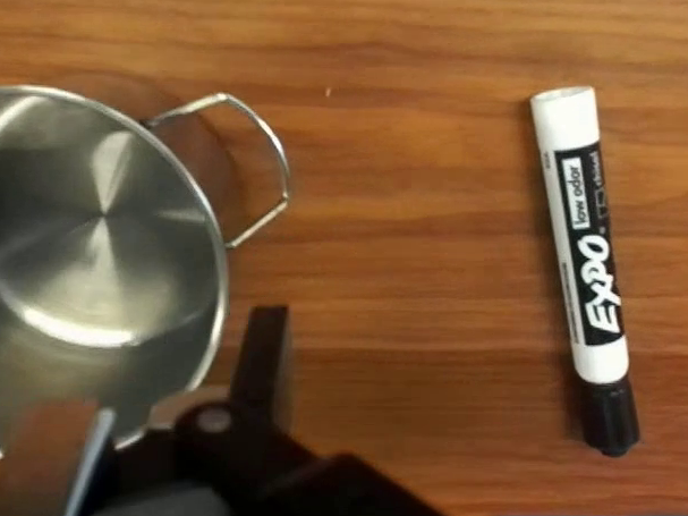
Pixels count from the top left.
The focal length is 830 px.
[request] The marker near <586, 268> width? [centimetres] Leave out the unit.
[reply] 1.8
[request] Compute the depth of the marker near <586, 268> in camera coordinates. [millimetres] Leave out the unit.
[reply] 263
